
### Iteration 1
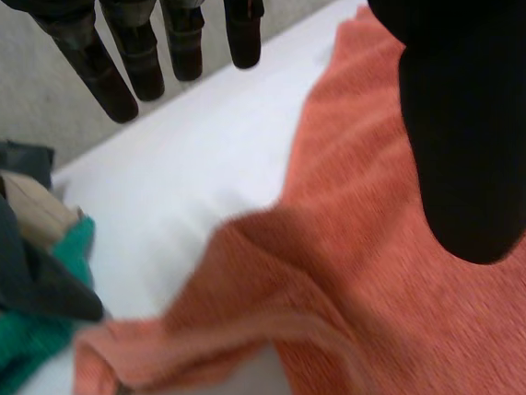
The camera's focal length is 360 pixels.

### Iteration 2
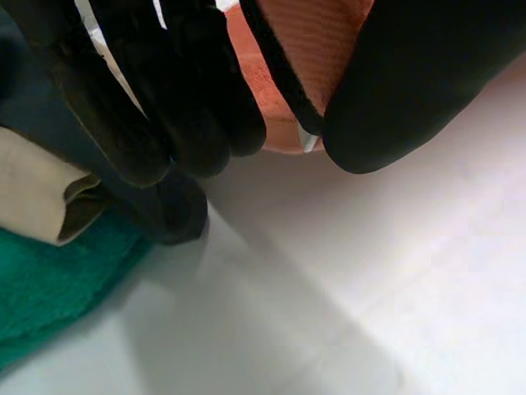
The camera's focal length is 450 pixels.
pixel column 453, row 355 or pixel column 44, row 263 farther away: pixel column 44, row 263
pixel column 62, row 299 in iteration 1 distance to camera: 21.3 cm
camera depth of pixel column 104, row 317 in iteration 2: 24.3 cm
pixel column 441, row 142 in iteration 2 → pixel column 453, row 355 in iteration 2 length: 10.7 cm
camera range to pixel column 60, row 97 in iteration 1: 54.7 cm
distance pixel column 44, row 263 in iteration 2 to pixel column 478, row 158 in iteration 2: 21.8 cm
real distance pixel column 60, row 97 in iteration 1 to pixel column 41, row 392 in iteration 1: 46.3 cm
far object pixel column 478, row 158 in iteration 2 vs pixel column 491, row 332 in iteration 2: pixel column 478, row 158 in iteration 2
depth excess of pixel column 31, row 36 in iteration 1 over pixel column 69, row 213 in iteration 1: 16.4 cm
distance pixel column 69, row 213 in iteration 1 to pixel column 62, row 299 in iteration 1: 14.1 cm
